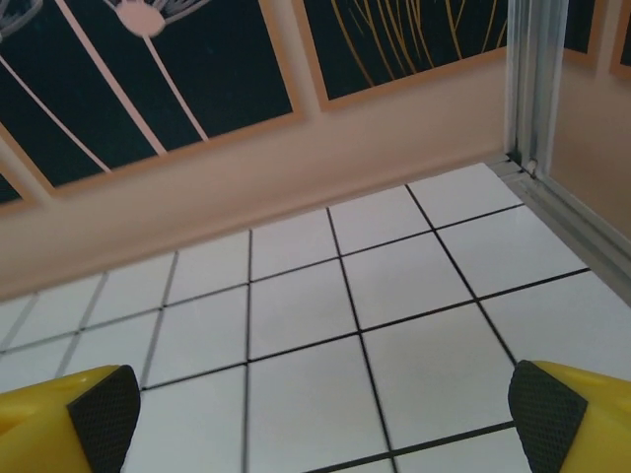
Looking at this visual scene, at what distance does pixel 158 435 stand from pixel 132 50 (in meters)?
0.36

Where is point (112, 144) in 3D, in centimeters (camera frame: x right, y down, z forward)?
(-23.5, -11.2, 44.9)

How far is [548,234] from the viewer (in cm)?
35.3

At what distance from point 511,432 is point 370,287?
161mm

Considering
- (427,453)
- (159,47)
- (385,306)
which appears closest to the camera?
(427,453)

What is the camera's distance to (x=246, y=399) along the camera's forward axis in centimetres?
30.7

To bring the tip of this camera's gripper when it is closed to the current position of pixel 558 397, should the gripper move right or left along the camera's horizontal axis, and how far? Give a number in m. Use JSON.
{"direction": "right", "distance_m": 0.045}

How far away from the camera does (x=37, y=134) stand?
433 millimetres

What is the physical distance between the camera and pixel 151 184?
0.48 meters

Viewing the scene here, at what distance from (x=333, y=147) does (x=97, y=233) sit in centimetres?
33.1

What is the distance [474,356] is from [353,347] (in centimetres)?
9.2

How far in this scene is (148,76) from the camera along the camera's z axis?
0.41 m

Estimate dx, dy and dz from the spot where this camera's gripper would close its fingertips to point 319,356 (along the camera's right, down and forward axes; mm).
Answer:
(2, 61, 227)

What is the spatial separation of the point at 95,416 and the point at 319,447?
0.22 meters

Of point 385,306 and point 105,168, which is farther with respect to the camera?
point 105,168

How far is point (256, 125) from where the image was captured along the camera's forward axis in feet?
1.49

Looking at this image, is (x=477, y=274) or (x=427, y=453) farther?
(x=477, y=274)

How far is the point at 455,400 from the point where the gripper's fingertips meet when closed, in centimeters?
20.8

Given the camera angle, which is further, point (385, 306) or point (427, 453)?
point (385, 306)

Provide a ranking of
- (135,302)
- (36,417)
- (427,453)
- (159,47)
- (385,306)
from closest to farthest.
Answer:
(36,417) < (427,453) < (385,306) < (159,47) < (135,302)

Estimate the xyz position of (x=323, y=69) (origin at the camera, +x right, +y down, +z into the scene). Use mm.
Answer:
(10, -189, 427)

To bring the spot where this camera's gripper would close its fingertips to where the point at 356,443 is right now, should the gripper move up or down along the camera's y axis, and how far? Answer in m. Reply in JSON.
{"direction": "down", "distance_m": 0.102}

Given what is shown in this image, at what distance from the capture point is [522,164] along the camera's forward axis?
1.561ft

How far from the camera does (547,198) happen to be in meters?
0.40

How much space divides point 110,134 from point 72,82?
0.203 ft

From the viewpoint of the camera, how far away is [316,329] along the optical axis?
13.44 inches

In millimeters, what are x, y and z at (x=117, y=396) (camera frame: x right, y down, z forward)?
(-44, 35, 86)
